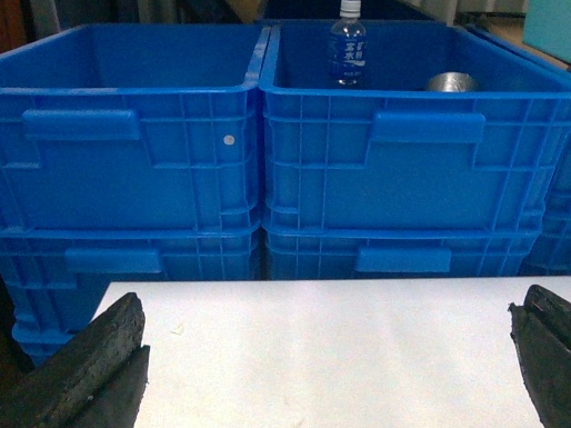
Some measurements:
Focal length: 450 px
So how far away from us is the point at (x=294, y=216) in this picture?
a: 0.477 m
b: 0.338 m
a
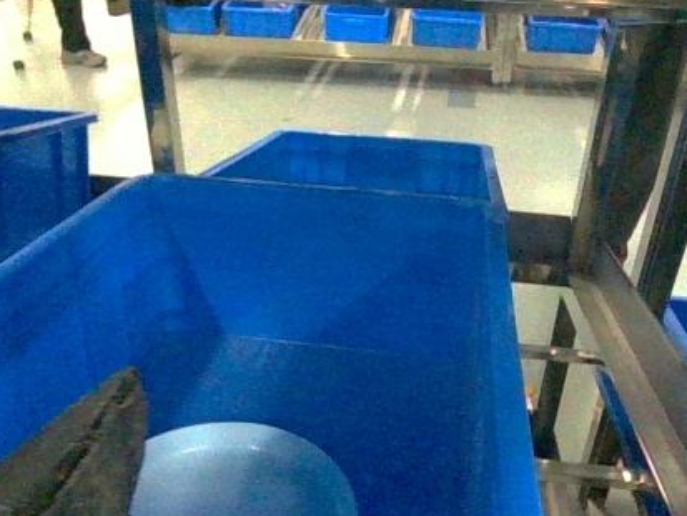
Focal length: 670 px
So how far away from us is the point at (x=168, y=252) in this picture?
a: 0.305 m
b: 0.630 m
b
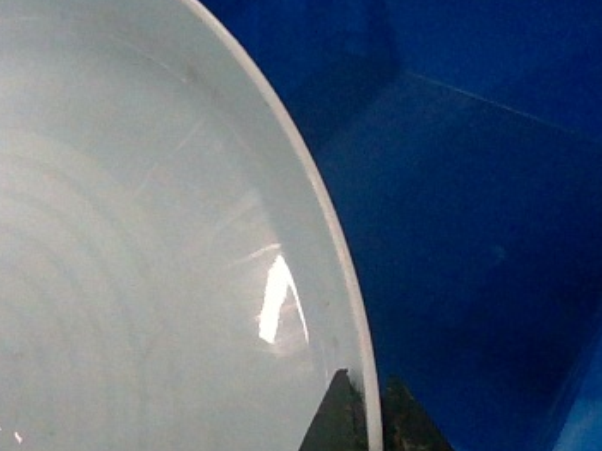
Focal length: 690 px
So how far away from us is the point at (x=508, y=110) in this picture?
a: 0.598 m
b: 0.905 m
a
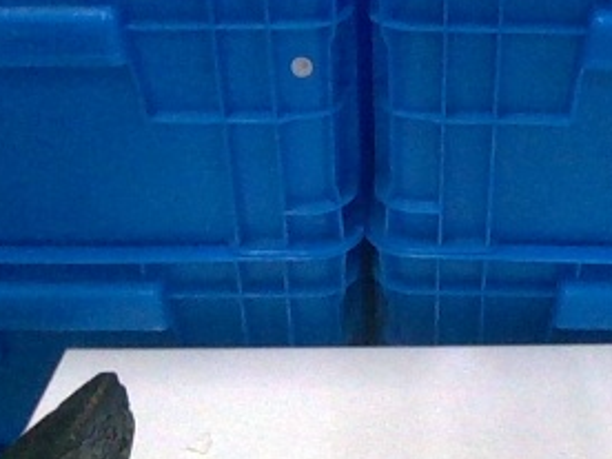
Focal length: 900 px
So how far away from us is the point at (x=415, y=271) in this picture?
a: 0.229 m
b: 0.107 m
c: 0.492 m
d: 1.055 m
c
